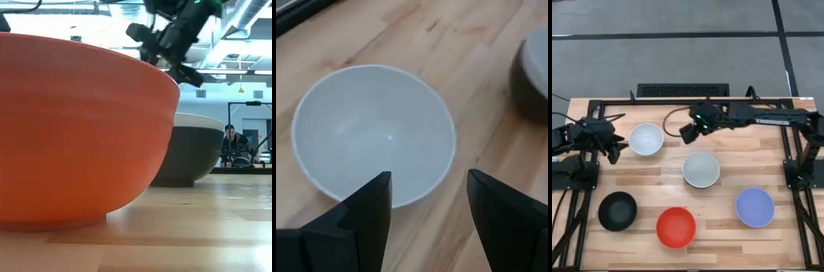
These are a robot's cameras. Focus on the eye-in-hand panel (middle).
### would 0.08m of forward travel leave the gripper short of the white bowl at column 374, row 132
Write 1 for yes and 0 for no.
1

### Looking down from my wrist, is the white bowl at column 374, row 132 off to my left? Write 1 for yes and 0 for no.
1

